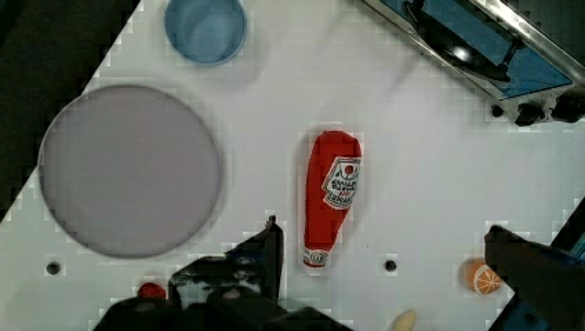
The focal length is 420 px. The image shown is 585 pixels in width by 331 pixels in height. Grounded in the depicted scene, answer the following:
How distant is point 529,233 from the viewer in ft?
1.873

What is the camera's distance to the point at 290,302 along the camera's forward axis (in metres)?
0.582

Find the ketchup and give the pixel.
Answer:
(331, 185)
